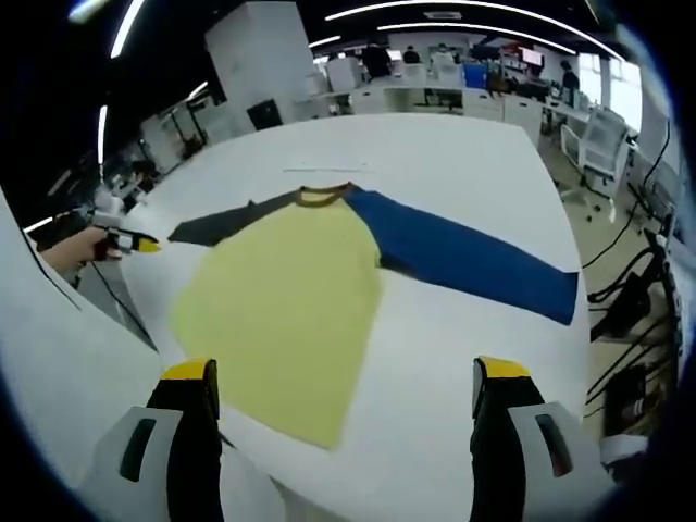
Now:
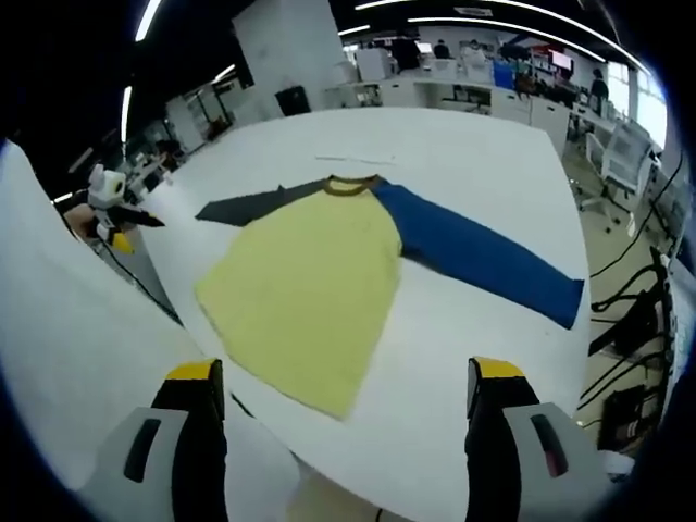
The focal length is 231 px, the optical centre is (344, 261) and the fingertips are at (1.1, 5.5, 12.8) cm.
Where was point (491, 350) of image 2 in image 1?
[492, 351]
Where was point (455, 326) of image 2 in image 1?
[444, 337]
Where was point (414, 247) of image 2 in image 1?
[394, 255]
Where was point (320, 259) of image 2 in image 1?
[293, 275]
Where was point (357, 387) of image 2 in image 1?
[344, 413]
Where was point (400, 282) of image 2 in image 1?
[381, 294]
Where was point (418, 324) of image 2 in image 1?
[404, 339]
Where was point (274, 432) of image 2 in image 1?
[260, 465]
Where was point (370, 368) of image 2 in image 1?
[357, 391]
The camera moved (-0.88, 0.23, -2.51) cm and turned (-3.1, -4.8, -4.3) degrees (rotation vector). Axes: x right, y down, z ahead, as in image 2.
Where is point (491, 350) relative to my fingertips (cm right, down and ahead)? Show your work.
Same point in image 1: (492, 351)
Lens distortion: too large to triangulate
Estimated depth ~ 21.4 cm
Right of the camera ~ 16.9 cm
Down from the camera ~ 10.4 cm
From the fingertips = (right, down, depth) - fingertips = (16.9, 10.4, 21.4) - (1.1, 5.5, 12.8) = (15.8, 4.9, 8.6) cm
If I closed now, would that point be between the fingertips? no
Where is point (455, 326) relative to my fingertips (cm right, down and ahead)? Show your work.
Same point in image 1: (444, 337)
Lens distortion: too large to triangulate
Estimated depth ~ 24.7 cm
Right of the camera ~ 13.2 cm
Down from the camera ~ 7.8 cm
From the fingertips = (right, down, depth) - fingertips = (13.2, 7.8, 24.7) - (1.1, 5.5, 12.8) = (12.1, 2.3, 11.9) cm
If I closed now, would that point be between the fingertips? no
